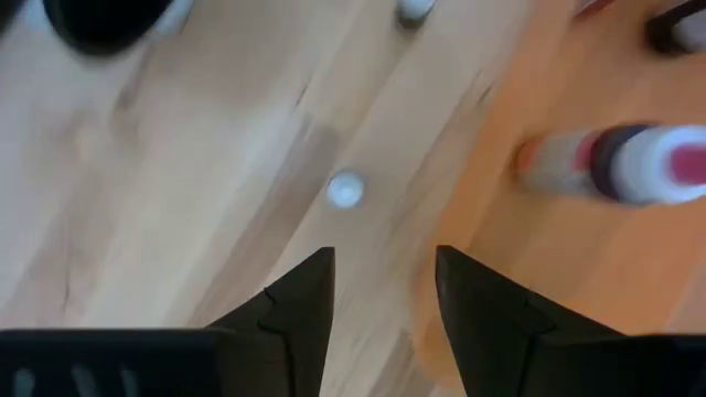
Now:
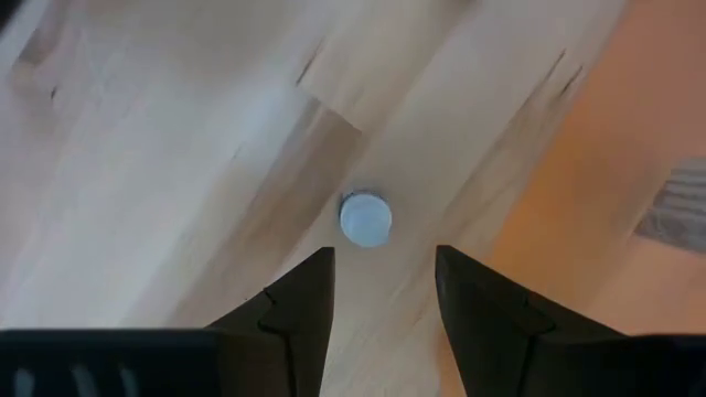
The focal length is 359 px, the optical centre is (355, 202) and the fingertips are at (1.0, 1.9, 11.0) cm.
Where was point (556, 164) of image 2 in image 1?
[484, 149]
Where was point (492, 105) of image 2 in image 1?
[432, 110]
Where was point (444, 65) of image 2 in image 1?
[396, 85]
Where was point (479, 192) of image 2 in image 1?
[425, 177]
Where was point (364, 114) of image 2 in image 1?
[343, 122]
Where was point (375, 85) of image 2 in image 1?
[349, 101]
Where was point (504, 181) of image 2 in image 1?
[446, 165]
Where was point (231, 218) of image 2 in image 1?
[254, 206]
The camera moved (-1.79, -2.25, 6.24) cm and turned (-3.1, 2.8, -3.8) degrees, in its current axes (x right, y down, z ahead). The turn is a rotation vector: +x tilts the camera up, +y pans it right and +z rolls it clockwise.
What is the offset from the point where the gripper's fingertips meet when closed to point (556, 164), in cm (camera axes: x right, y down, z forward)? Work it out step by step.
Match in image 1: (484, 149)
Lens distortion: small
With the camera's turn undone = (484, 149) rotated by (3.1, -2.8, 3.8) degrees = (469, 138)
Shift in x = 469 - 556 = -87 px
Pixels from centre = 469 - 355 = 114 px
Depth = (focal length · move right - pixels from centre · move ahead) / shift = (359 · (-1.79) - 114 · 6.24) / (-87) = (-642.61 - 711.36) / (-87) = -1353.97 / (-87) = 15.6 cm
Right of the camera = (x - centre x) · depth / focal length = (556 - 355) · 15.6 / 359 = 8.7 cm
Down from the camera = (y - centre y) · depth / focal length = (164 - 202) · 15.6 / 359 = -1.7 cm
From the fingertips = (right, down, depth) - fingertips = (8.7, -1.7, 15.6) - (1.0, 1.9, 11.0) = (7.7, -3.6, 4.6) cm
Would closing now pinch that exact spot? no
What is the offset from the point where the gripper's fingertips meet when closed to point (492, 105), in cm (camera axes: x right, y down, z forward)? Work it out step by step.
Match in image 1: (432, 110)
Lens distortion: small
With the camera's turn undone = (432, 110) rotated by (3.1, -2.8, 3.8) degrees = (421, 95)
Shift in x = 421 - 492 = -71 px
Pixels from centre = 421 - 355 = 66 px
Depth = (focal length · move right - pixels from centre · move ahead) / shift = (359 · (-1.79) - 66 · 6.24) / (-71) = (-642.61 - 411.84) / (-71) = -1054.45 / (-71) = 14.9 cm
Right of the camera = (x - centre x) · depth / focal length = (492 - 355) · 14.9 / 359 = 5.7 cm
Down from the camera = (y - centre y) · depth / focal length = (105 - 202) · 14.9 / 359 = -4.0 cm
From the fingertips = (right, down, depth) - fingertips = (5.7, -4.0, 14.9) - (1.0, 1.9, 11.0) = (4.7, -5.9, 3.9) cm
Would closing now pinch that exact spot? no
